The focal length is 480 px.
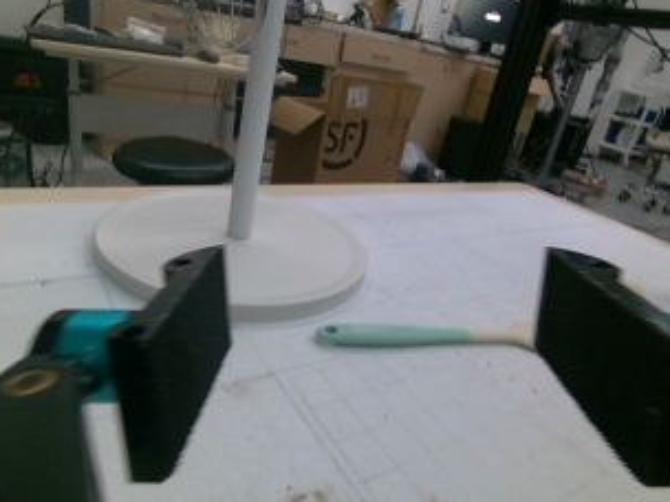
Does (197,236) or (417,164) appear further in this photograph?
(417,164)

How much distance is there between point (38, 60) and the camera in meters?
2.367

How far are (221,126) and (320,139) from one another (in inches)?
18.99

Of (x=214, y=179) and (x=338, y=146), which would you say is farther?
(x=338, y=146)

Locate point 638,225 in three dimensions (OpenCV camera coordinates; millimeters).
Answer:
(2044, -171, 3198)

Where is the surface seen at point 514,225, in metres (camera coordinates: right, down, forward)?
(0.217, -0.031, 0.577)

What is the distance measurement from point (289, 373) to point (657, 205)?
452.2 cm

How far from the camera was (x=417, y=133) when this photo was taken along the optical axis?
3451 mm

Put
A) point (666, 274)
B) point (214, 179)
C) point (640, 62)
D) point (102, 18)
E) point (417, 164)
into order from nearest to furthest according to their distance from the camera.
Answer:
point (666, 274) < point (214, 179) < point (102, 18) < point (417, 164) < point (640, 62)

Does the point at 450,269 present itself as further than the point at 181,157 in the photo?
No

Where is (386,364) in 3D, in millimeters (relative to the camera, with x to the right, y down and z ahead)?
(31, 68, 284)

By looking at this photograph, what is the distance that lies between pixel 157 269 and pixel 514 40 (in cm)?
143.8

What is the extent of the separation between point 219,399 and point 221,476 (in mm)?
45

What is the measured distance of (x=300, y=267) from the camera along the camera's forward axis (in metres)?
0.354

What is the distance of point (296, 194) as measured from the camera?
553 mm

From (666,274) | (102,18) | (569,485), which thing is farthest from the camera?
(102,18)

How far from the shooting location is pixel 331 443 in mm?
222

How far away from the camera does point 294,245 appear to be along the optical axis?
38.5 centimetres

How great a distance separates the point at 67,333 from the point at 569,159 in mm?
4621

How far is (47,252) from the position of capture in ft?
1.074

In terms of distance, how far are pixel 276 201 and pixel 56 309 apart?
231 mm

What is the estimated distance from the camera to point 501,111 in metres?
1.481

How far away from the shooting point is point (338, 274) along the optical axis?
35.5 centimetres
